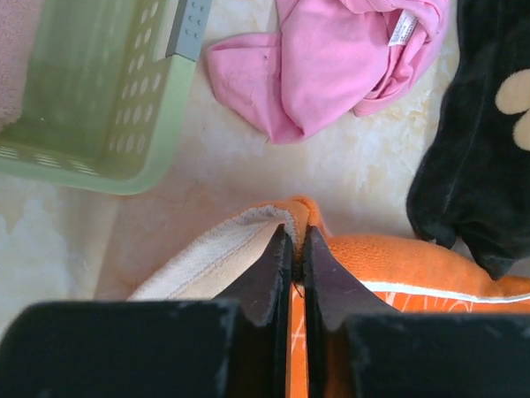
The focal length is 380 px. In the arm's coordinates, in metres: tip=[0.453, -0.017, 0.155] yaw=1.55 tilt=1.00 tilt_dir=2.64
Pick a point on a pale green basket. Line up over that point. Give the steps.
Pale green basket: at (148, 106)
Spot straight below the gripper: (180, 209)
Gap right in the image ≈ -0.041 m
Gap up in the image ≈ 0.055 m
Image right, in the arm's axes = (cos(yaw), sin(yaw)) = (cos(1.55), sin(1.55)) = (0.021, 1.000)
Image up, in the arm's axes = (-sin(yaw), cos(yaw)) = (-1.000, 0.021)
Move = gap right * image right + gap up * image up = -0.041 * (0.021, 1.000) + 0.055 * (-1.000, 0.021) = (-0.056, -0.040) m
Goal = tip + move = (0.453, -0.017) + (-0.056, -0.040) = (0.397, -0.057) m
Length of the move = sqrt((-0.056)^2 + (-0.040)^2) = 0.069 m
Lined up before the move (within 0.02 m)? 0.069 >= 0.02, so no
